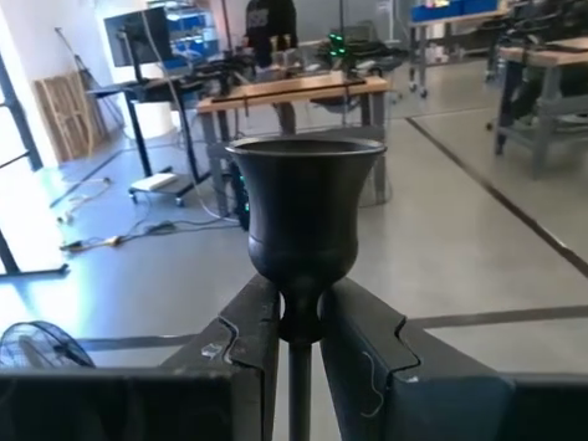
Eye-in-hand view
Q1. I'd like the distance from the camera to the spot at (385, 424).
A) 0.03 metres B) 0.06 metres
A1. B

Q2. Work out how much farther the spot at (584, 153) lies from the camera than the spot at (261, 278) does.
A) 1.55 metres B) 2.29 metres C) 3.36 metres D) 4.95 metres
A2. C

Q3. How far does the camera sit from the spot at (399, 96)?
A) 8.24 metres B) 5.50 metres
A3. B

